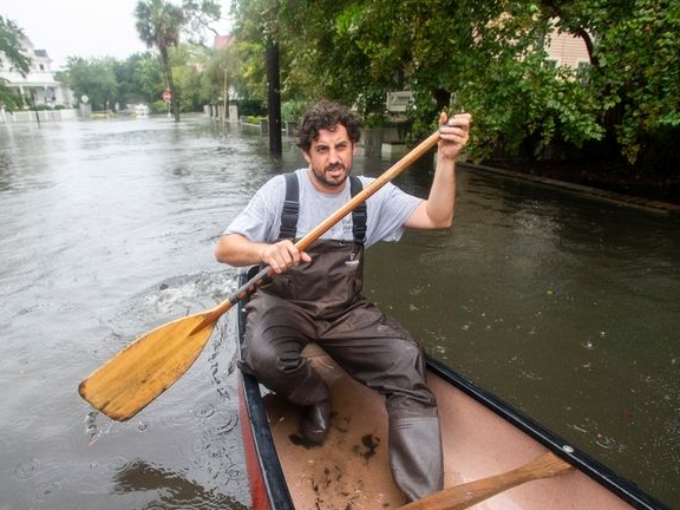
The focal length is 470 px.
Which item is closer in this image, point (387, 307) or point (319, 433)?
point (319, 433)

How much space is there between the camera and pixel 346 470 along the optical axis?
8.12 ft

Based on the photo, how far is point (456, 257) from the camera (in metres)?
6.31

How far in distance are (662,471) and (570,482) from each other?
1.28 m

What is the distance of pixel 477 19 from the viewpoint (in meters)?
8.37

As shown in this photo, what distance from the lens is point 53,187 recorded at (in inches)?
412

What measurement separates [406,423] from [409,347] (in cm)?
41

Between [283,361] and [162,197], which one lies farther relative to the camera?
[162,197]

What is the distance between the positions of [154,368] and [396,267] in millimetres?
3706

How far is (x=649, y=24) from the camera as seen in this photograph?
671 cm

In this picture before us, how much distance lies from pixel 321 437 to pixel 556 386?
2.00 meters

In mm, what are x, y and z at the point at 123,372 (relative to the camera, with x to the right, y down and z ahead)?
(-1285, 696, 2728)

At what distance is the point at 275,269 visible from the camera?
2.33 metres

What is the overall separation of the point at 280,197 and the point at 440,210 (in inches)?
36.2

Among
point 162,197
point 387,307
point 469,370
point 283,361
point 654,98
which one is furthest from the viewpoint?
point 162,197

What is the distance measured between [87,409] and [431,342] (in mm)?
2770

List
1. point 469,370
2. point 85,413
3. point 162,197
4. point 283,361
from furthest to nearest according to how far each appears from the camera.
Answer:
point 162,197 > point 469,370 > point 85,413 > point 283,361

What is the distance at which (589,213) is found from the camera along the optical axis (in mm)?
8729

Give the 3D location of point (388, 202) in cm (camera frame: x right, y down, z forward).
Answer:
(29, -32, 286)

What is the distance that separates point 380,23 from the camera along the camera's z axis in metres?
8.85

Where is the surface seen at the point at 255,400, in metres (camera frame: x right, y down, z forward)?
(-0.41, 0.71, 2.27)

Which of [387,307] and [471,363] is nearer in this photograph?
[471,363]

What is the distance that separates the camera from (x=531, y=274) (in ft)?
19.1
